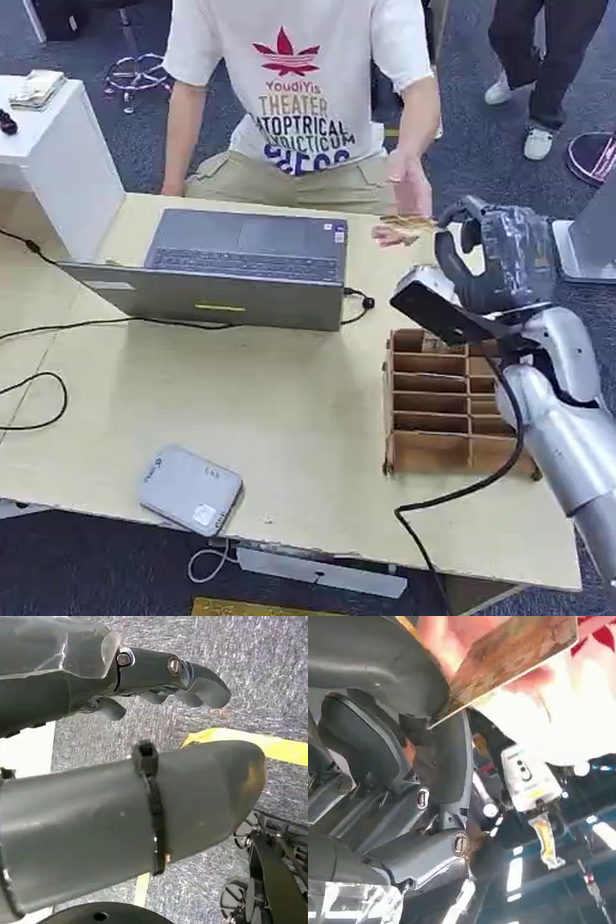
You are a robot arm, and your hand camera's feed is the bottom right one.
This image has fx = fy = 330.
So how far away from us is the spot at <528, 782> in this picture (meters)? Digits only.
1.925
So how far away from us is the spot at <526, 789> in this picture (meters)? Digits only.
1.927
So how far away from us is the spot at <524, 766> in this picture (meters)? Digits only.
1.933
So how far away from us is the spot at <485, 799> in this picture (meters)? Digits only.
2.031
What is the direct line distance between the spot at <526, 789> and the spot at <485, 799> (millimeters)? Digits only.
261
